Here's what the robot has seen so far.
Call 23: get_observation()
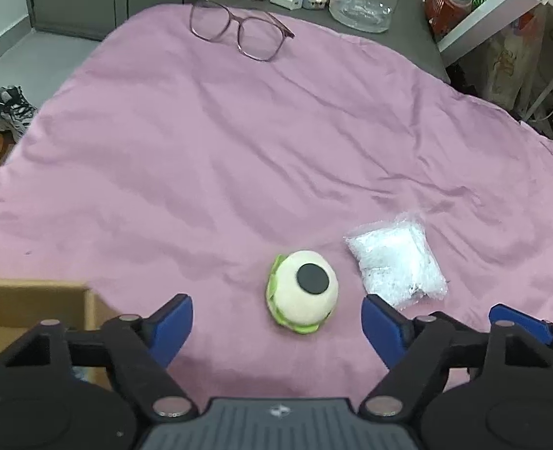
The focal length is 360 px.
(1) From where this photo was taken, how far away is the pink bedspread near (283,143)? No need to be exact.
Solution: 13 inches
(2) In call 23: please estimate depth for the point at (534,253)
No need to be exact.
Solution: 13 inches
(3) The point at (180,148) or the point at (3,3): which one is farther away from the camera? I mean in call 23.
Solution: the point at (3,3)
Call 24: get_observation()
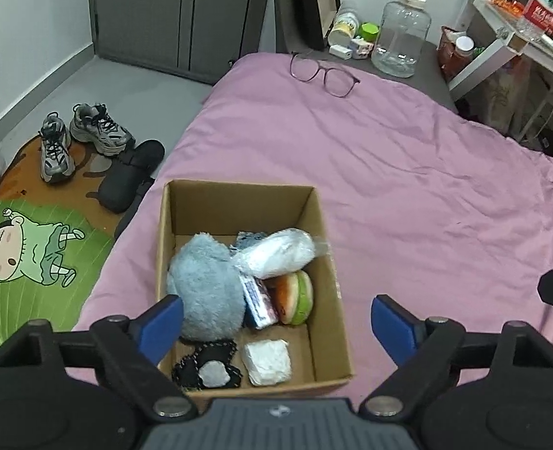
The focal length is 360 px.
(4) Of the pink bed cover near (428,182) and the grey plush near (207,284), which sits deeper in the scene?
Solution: the pink bed cover
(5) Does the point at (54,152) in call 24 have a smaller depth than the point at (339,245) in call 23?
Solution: no
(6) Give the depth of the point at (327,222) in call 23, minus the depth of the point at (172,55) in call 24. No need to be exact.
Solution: -41 inches
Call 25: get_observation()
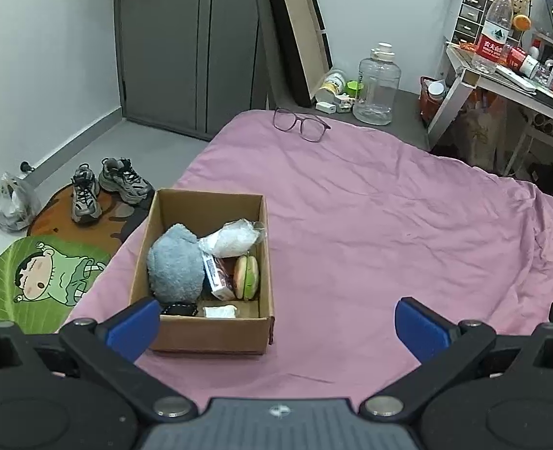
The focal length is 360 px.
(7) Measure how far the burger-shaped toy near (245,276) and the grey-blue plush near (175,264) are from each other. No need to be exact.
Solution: 4 inches
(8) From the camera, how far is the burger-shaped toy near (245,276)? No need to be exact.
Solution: 18 inches
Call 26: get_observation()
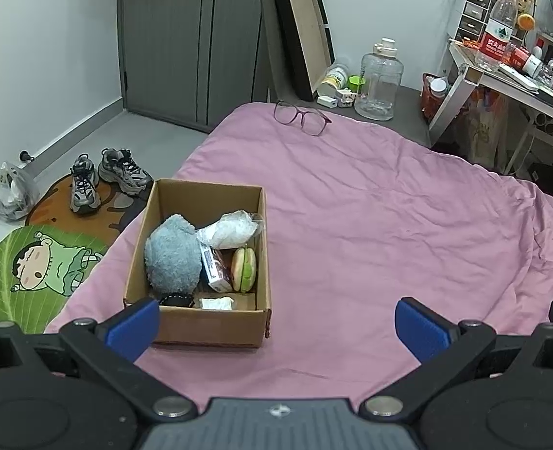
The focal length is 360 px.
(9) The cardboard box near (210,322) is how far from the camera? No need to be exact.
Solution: 15 inches
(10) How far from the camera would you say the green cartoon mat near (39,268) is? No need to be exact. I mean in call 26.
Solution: 39 inches
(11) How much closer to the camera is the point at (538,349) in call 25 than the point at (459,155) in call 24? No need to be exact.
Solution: 21 inches
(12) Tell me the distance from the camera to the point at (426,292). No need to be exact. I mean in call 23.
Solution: 11 inches
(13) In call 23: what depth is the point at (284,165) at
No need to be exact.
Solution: 13 inches
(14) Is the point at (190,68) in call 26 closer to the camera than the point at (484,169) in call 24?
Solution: no
